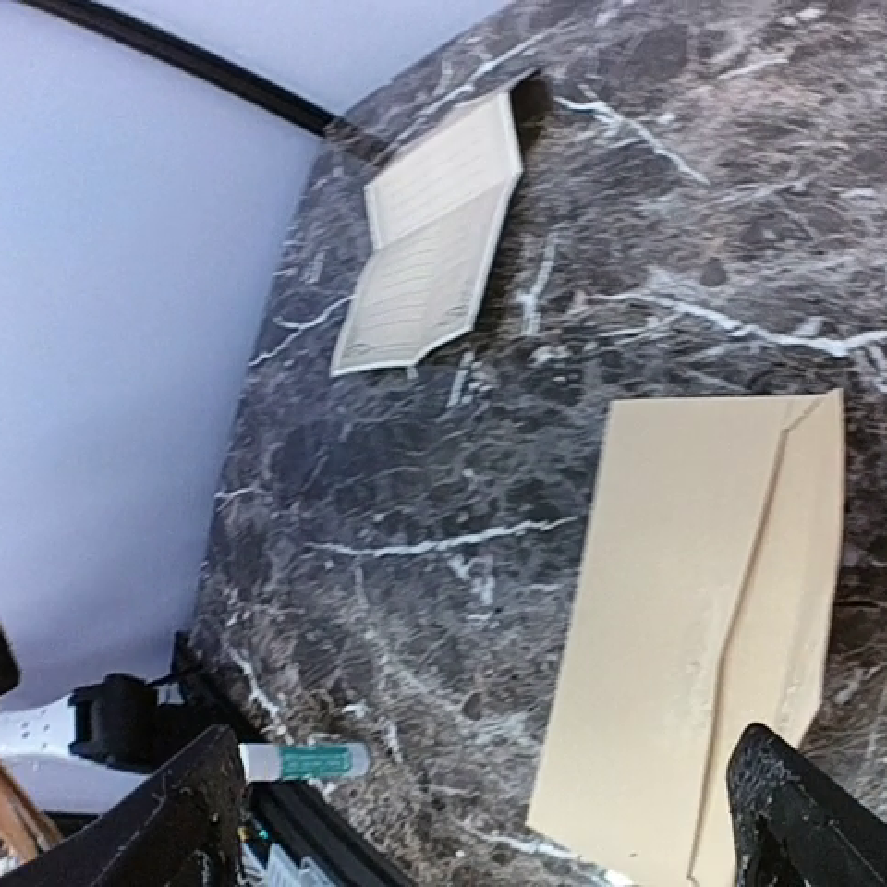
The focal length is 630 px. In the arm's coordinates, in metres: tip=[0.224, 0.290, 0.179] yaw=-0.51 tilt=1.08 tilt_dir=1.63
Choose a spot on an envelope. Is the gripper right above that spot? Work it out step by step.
Envelope: at (699, 619)
Going straight down, the gripper lands at: (809, 701)
Offset right in the picture ≈ -0.044 m
Offset up in the picture ≈ 0.038 m
Picture right, in the arm's axes = (cos(yaw), sin(yaw)) = (cos(-0.51), sin(-0.51)) = (0.873, -0.488)
Picture up, in the arm's axes = (-sin(yaw), cos(yaw)) = (0.488, 0.873)
Move = offset right · picture right + offset up · picture up = -0.044 · (0.873, -0.488) + 0.038 · (0.488, 0.873) = (-0.020, 0.055) m
New position = tip + move = (0.224, 0.290) + (-0.020, 0.055) = (0.204, 0.345) m
Distance to move = √((-0.020)² + 0.055²) = 0.059 m
Lined up (within 0.02 m)? 0.059 ≥ 0.02, so no
